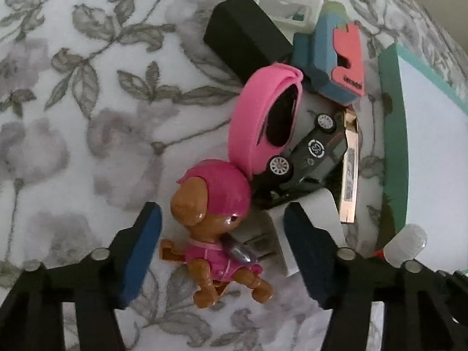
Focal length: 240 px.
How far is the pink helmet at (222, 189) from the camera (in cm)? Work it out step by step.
Physical span ~ 3.5 cm
Edges: (196, 164), (247, 213)
Span in the image = sqrt((247 - 196)**2 + (213 - 164)**2) = 71 px
Distance from the camera = focal length * physical span / span in the image = 240 * 3.5 / 71 = 11.8 cm
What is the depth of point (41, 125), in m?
0.126
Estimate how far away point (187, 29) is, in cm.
16.6
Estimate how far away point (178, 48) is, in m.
0.160
